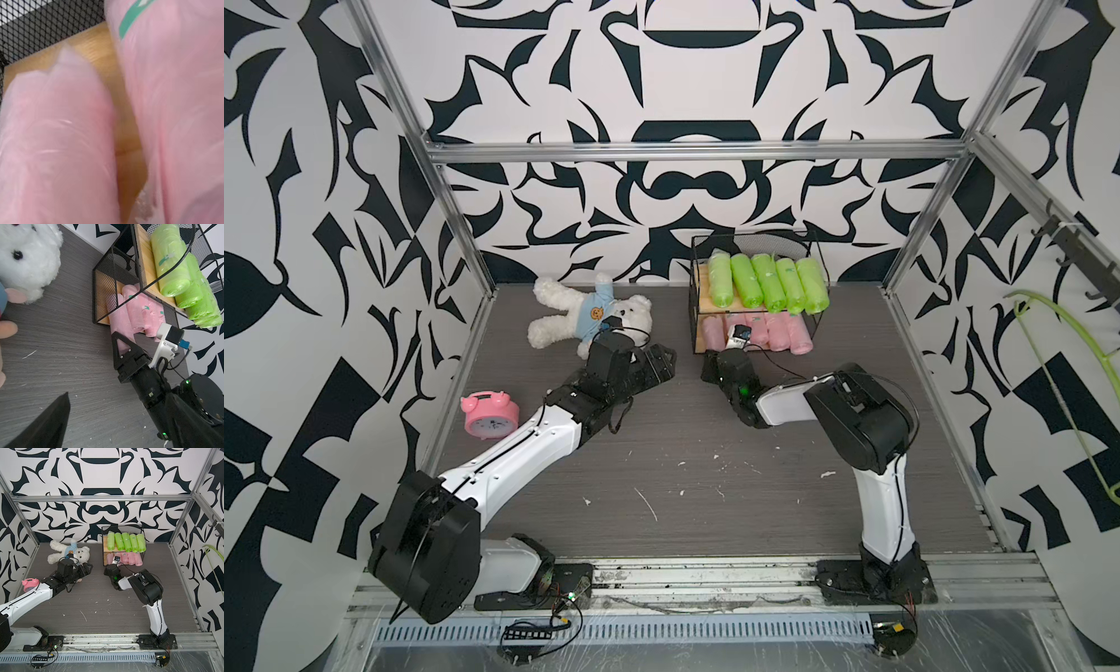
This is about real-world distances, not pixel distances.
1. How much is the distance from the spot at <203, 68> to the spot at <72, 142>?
46 mm.
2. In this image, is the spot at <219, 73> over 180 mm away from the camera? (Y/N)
N.
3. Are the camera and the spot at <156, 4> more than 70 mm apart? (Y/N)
Y.
